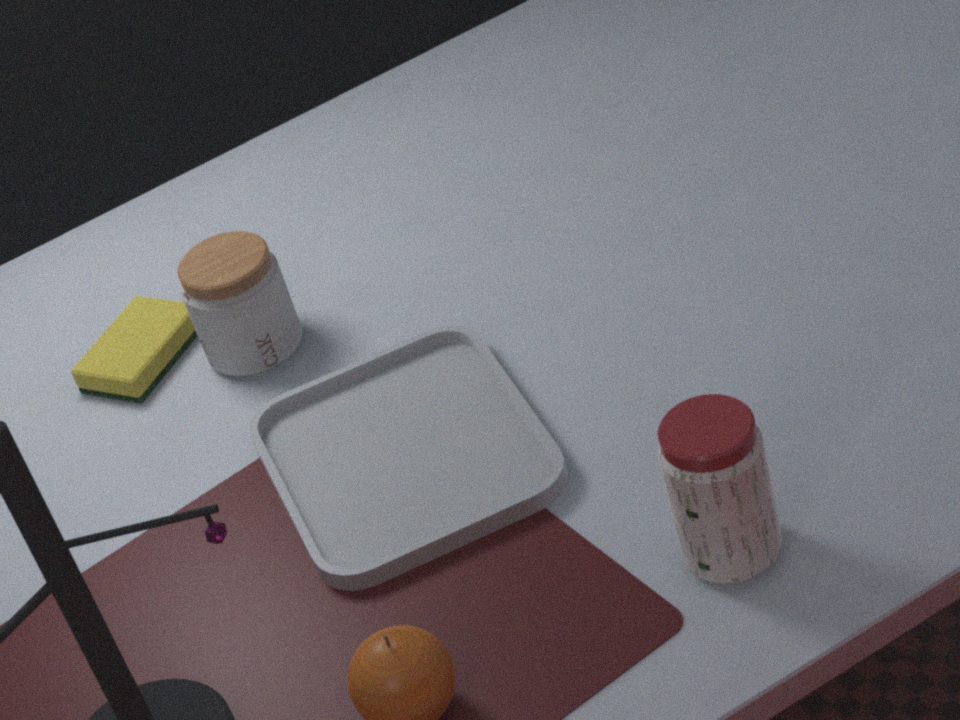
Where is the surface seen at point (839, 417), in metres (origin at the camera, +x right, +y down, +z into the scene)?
(0.268, 0.043, 1.529)

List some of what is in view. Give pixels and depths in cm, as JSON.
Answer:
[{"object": "nut", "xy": [216, 532], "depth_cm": 128.9}, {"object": "sponge", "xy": [136, 350], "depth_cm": 175.3}]

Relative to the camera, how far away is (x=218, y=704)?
1.428 m

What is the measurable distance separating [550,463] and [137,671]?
1.125 ft

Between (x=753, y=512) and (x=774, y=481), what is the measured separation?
11.4 centimetres

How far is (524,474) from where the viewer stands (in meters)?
1.554

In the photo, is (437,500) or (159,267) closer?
(437,500)

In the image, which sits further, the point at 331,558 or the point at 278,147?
the point at 278,147

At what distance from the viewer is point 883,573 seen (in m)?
1.400

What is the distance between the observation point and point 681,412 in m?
1.388

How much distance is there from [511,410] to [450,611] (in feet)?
0.688

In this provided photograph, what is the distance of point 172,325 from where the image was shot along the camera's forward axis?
5.805ft

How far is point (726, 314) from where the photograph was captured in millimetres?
1652

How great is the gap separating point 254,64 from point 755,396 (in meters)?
0.679

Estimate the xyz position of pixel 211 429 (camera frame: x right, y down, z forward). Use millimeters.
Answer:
(-221, 57, 1690)

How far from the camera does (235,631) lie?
1500 mm

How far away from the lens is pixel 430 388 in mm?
1659

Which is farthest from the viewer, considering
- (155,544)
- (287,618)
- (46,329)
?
(46,329)
